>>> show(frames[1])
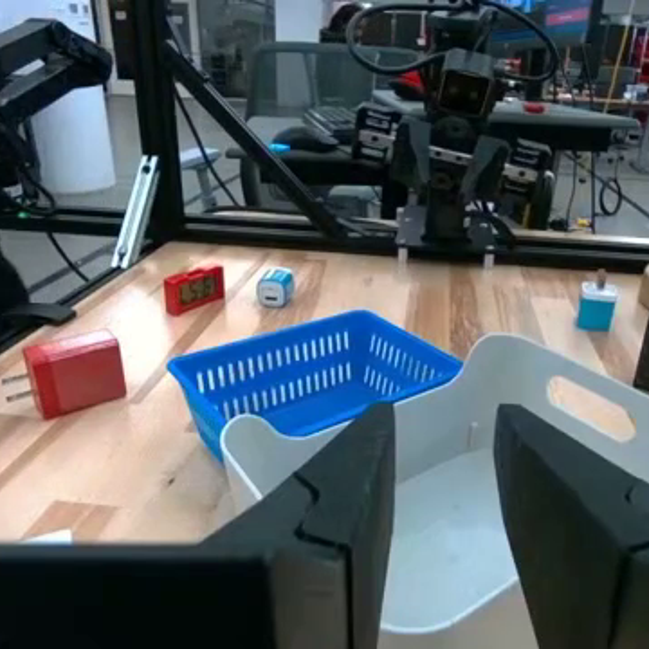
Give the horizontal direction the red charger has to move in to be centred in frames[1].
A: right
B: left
A
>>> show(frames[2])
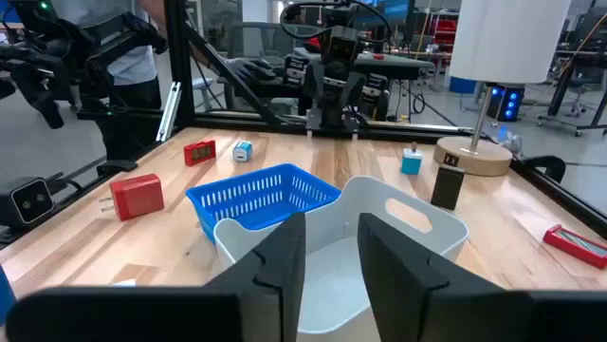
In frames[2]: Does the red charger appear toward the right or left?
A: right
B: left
A
